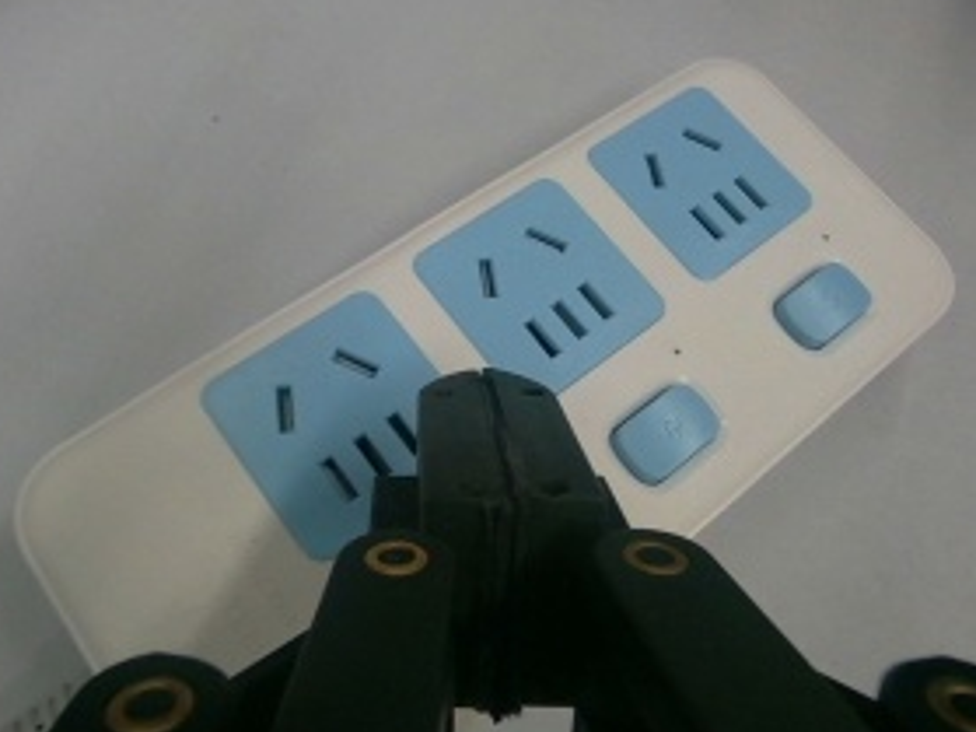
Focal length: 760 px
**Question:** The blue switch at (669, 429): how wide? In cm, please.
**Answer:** I'd put it at 1.1 cm.

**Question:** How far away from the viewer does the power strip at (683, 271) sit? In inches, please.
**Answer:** The depth is 5.4 in.

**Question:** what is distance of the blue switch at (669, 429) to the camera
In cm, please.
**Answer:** Estimated at 12.6 cm.

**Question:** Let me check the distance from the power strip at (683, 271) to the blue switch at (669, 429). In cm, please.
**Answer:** Close to 3.1 cm.

